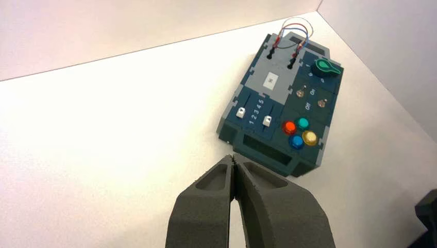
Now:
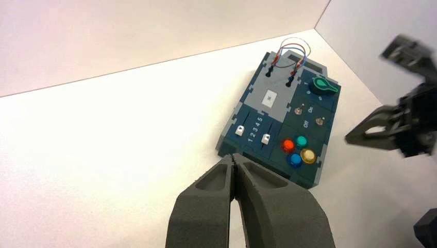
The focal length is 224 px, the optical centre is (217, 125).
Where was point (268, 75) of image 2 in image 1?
[269, 57]
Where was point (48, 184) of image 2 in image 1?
[49, 168]
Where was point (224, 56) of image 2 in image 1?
[224, 39]
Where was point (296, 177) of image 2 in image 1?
[297, 159]
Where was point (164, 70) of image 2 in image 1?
[163, 53]
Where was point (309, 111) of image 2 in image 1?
[311, 93]
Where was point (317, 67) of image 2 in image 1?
[319, 49]
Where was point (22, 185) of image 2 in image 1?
[23, 169]
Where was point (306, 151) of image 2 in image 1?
[308, 133]
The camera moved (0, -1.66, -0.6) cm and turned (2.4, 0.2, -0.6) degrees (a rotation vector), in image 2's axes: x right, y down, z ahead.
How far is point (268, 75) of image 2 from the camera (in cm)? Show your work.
In image 1: (269, 57)
Lens distortion: small
Without the rotation = (269, 57) rotated by (-2.4, -0.2, 0.6) degrees = (268, 68)
Shift in y = 68 − 75 = -7 px, too small to triangulate
Depth ≈ 56.1 cm
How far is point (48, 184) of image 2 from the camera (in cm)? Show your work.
In image 1: (49, 168)
Lens distortion: small
Without the rotation = (49, 168) rotated by (-2.4, -0.2, 0.6) degrees = (46, 176)
Shift in y = 176 − 184 = -8 px, too small to triangulate
Depth ≈ 43.5 cm
